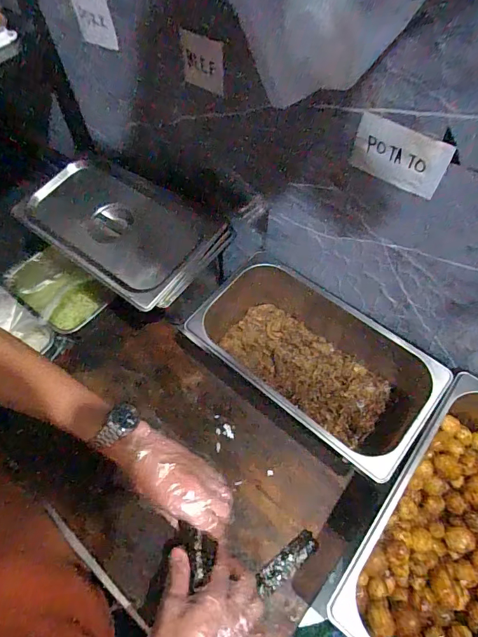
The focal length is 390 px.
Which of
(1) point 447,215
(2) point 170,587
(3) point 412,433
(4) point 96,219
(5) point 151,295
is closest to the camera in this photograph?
(1) point 447,215

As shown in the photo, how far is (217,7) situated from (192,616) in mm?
561

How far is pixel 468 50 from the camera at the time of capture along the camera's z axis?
273mm

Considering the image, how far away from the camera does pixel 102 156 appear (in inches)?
25.87

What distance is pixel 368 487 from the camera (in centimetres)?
53.4

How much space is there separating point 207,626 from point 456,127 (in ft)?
1.635

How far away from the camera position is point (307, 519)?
513mm

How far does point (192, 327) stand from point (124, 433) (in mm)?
164

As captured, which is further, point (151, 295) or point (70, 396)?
point (151, 295)

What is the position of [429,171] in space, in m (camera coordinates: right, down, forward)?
(0.173, -0.133, 0.357)

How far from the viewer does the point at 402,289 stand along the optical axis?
476 millimetres

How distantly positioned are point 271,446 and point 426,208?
369 millimetres

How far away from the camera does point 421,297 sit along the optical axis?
464 mm

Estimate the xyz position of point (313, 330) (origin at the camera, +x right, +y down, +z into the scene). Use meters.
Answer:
(0.121, 0.020, 0.643)

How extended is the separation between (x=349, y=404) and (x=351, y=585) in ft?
0.779

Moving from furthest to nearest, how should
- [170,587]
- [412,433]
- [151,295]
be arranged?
1. [151,295]
2. [412,433]
3. [170,587]

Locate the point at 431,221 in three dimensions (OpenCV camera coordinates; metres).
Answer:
(0.190, -0.096, 0.390)

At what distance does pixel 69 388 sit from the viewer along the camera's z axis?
44.9cm

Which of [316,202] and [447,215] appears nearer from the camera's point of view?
[447,215]

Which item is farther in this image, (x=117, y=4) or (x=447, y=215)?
(x=117, y=4)

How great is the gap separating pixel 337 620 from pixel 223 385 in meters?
0.325

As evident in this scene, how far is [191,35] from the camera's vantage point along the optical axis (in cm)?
41.5

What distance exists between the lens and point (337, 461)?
554 mm
